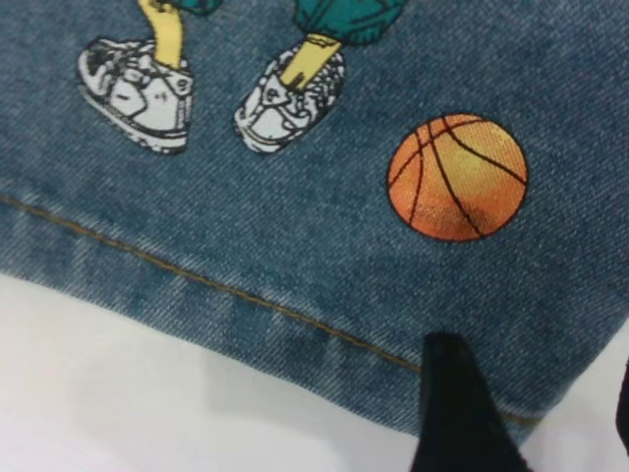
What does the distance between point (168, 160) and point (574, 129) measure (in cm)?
8.6

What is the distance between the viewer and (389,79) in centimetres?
12.5

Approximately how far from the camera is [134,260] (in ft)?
0.457

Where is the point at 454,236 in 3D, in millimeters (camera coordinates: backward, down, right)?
(-133, -1, 30)

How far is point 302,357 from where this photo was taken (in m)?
0.142

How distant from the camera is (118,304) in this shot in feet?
0.468

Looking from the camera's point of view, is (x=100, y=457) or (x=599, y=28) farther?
(x=100, y=457)

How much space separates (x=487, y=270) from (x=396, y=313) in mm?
22

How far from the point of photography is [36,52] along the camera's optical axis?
129 millimetres

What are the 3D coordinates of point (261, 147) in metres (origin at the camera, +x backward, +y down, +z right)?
(-0.131, -0.021, -0.013)

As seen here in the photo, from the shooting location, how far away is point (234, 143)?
132 mm

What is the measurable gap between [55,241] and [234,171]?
0.045 metres

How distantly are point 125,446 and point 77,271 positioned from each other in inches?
2.02

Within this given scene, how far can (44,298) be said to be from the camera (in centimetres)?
14.9

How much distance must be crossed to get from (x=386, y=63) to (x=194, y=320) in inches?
2.85

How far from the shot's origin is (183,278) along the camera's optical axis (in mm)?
140

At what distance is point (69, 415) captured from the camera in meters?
0.160

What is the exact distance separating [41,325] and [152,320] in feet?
0.101

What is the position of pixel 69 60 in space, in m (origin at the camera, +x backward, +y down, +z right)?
(-0.129, -0.039, -0.053)
